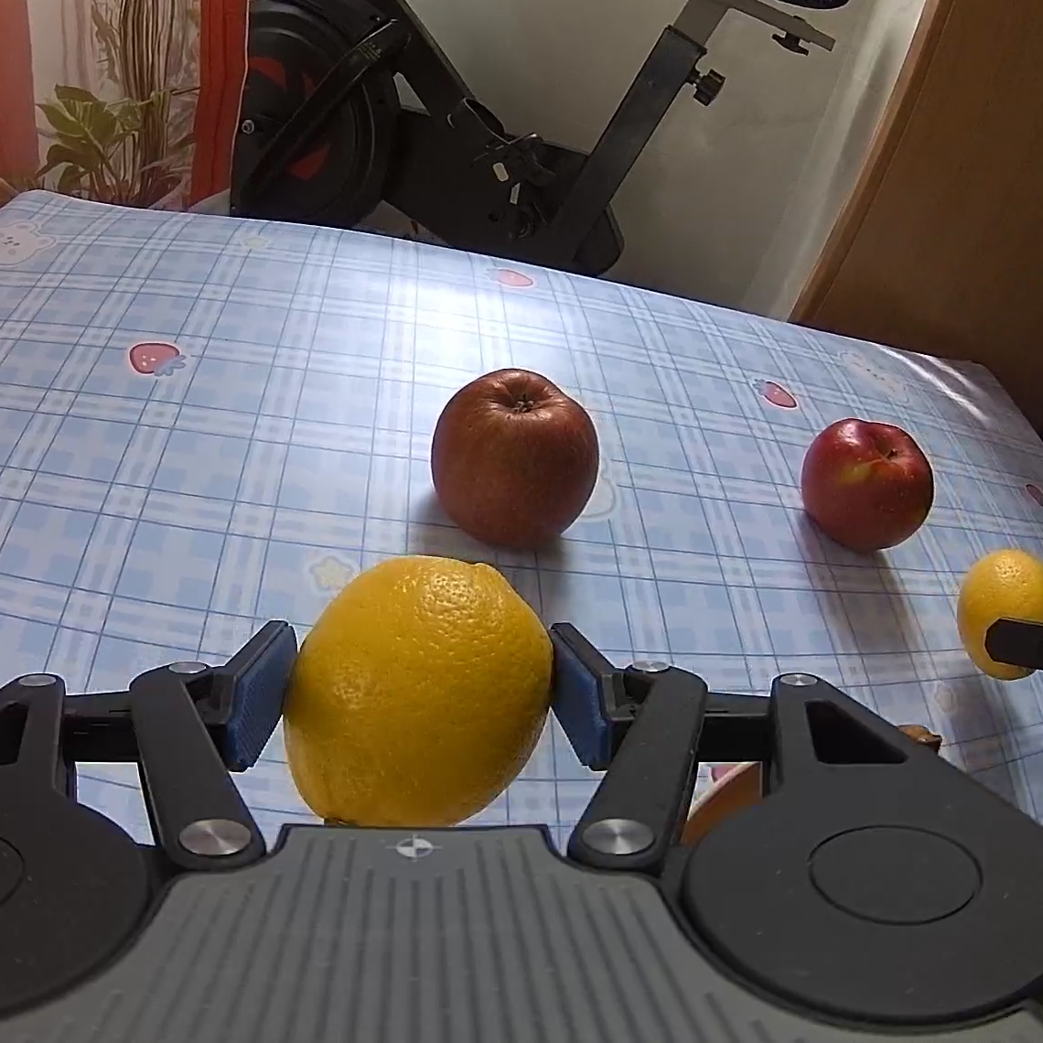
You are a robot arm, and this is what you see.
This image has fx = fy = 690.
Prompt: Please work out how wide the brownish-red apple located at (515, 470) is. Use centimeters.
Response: roughly 6.5 cm

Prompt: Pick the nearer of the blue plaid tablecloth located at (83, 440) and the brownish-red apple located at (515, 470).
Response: the brownish-red apple

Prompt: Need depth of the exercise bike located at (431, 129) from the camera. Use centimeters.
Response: roughly 101.0 cm

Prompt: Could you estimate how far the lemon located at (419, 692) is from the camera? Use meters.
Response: roughly 0.105 m

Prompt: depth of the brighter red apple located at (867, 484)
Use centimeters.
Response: roughly 26.7 cm

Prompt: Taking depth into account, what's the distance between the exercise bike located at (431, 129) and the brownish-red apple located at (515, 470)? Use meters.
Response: roughly 0.950 m

